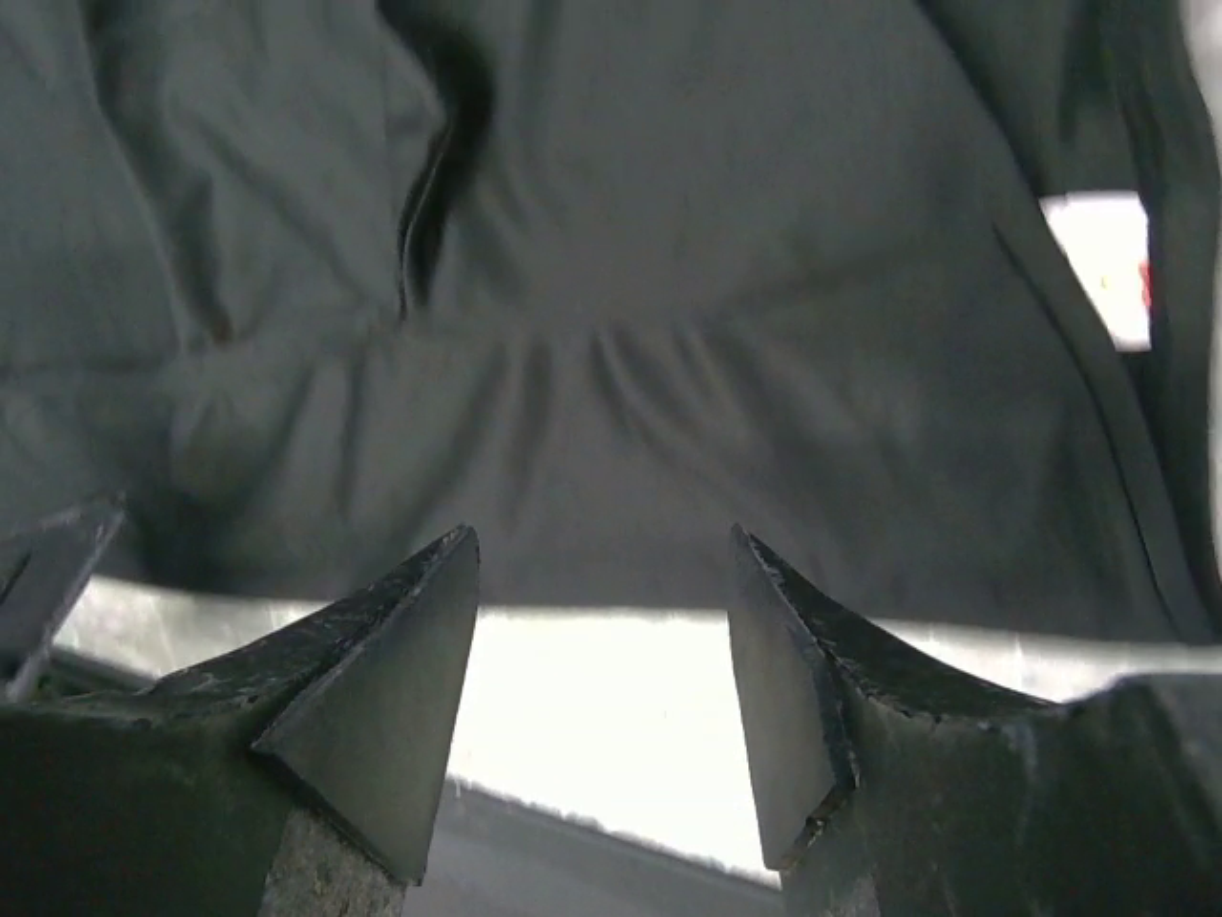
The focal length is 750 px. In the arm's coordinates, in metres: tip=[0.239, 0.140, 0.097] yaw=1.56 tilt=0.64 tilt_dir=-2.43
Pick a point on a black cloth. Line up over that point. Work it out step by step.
Black cloth: at (608, 281)
Spot straight below the gripper: (740, 411)
Gap right in the image ≈ -0.042 m
Gap up in the image ≈ 0.036 m
Image right, in the arm's axes = (cos(yaw), sin(yaw)) = (cos(1.56), sin(1.56)) = (0.011, 1.000)
Image up, in the arm's axes = (-sin(yaw), cos(yaw)) = (-1.000, 0.011)
Move = gap right × image right + gap up × image up = -0.042 × (0.011, 1.000) + 0.036 × (-1.000, 0.011) = (-0.036, -0.042) m
Target = tip + move = (0.239, 0.140) + (-0.036, -0.042) = (0.203, 0.098) m
Length of the move = √((-0.036)² + (-0.042)²) = 0.055 m
Lined up to begin with (within 0.02 m)? 0.055 ≥ 0.02, so no
